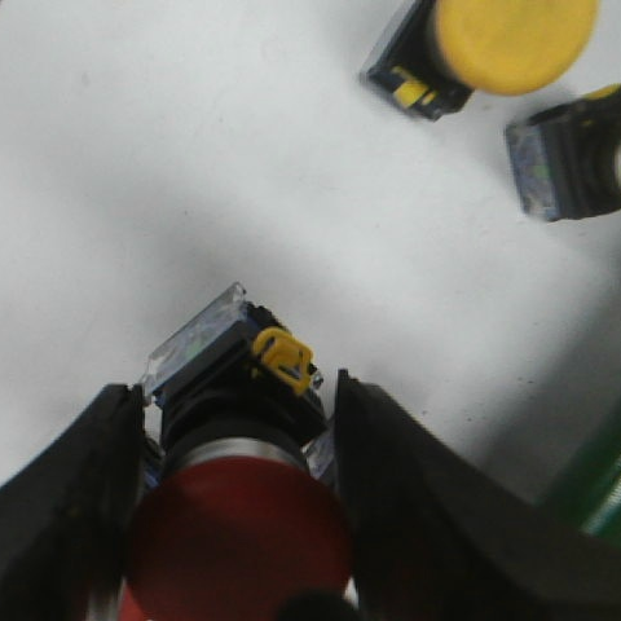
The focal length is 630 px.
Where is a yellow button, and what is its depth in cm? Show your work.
Position in the image: (502, 45)
Edge pixels: (437, 47), (584, 47)
Size in pixels = 584 - 437 = 147 px
Real size: about 3.5 cm
Distance from the camera = focal length * real size / size in pixels = 630 * 3.5 / 147 = 15.0 cm
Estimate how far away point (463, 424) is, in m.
0.252
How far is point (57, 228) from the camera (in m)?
0.227
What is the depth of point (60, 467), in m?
0.090
